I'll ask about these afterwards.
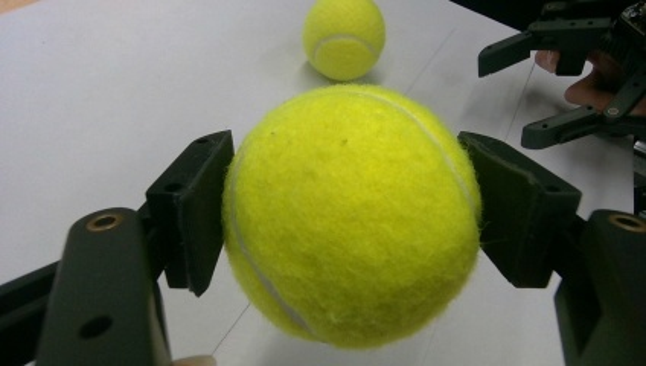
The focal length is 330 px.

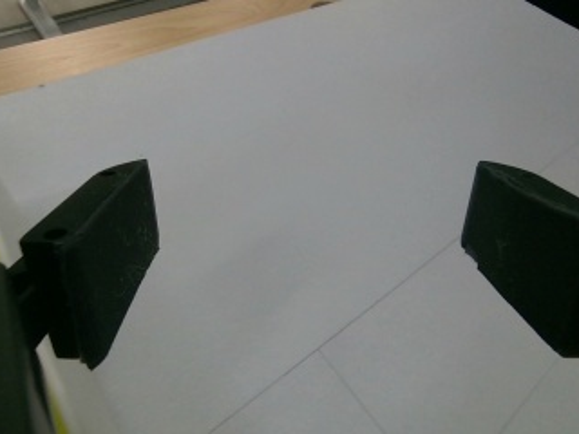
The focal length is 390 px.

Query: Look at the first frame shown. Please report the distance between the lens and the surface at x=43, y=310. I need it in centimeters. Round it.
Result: The camera is 7 cm from the surface at x=43, y=310.
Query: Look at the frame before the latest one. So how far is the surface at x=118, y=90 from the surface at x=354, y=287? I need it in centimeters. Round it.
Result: Estimated: 25 cm.
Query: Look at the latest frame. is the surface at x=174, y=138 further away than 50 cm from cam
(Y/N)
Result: N.
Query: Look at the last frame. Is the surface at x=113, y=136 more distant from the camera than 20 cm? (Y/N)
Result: Y.
